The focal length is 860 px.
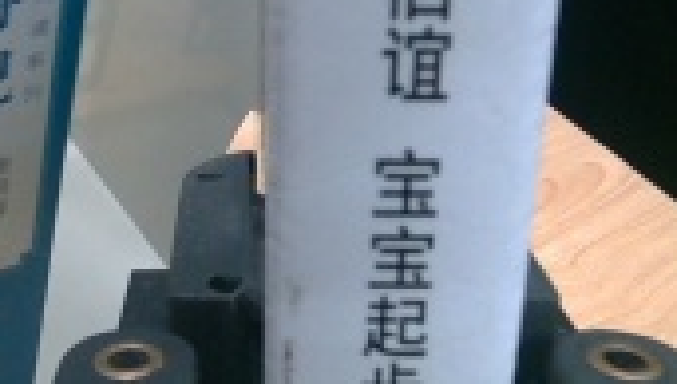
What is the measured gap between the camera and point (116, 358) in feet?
0.241

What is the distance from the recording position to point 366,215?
62 mm

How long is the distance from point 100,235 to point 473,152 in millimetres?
283

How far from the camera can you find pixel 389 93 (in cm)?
5.8

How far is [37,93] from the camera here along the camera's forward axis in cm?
12.7

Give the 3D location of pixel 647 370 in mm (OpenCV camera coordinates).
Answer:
(26, 15, 78)

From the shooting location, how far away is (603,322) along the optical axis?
393 mm

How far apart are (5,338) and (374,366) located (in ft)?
0.381

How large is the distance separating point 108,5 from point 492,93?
0.281 metres

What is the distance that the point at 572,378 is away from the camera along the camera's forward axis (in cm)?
7.6

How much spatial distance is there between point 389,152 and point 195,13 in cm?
22.9

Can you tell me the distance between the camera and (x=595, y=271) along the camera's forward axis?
0.420 m

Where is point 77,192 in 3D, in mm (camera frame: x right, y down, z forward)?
(-106, 0, 337)

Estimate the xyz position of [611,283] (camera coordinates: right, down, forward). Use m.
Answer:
(0.125, 0.042, 0.417)

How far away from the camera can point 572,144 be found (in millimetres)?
504

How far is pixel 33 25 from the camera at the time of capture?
0.119m

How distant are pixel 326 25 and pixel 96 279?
0.270 metres
